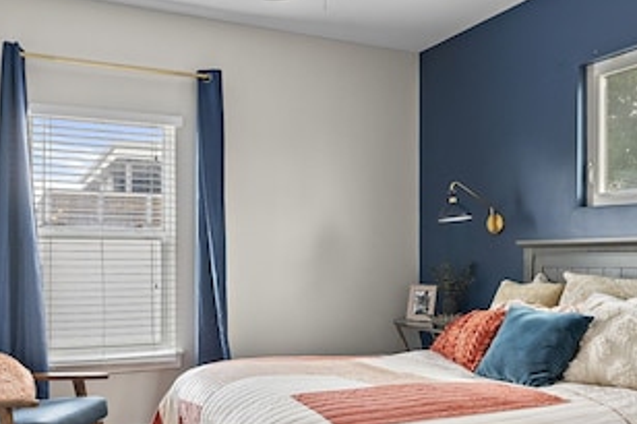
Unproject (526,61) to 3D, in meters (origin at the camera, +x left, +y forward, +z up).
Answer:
(-1.29, 4.21, 0.93)

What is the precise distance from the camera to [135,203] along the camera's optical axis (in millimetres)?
4215

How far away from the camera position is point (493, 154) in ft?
14.5

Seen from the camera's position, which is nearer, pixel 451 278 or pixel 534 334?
pixel 534 334

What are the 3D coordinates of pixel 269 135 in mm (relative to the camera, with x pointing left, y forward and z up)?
(347, 4607, 526)

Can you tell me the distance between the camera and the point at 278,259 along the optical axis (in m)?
4.56

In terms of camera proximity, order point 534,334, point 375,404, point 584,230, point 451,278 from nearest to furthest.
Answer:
point 375,404
point 534,334
point 584,230
point 451,278

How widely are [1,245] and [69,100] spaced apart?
996 mm

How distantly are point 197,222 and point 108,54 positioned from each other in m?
1.18

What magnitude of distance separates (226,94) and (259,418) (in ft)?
9.21

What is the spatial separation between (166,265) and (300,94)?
1555mm

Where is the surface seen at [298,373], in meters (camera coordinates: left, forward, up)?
(0.09, 2.80, -0.70)

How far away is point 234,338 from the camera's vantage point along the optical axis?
438cm

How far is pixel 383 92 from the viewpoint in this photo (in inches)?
201

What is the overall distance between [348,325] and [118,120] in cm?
216

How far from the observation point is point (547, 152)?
13.2 ft

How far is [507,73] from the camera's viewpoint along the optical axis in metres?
4.35

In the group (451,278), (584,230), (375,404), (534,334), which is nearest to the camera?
(375,404)

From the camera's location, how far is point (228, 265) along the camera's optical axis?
14.3ft

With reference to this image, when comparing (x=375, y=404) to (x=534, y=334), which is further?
(x=534, y=334)

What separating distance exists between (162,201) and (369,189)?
1.57 metres

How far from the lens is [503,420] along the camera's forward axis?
2.06 meters

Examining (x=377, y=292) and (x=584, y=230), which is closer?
(x=584, y=230)
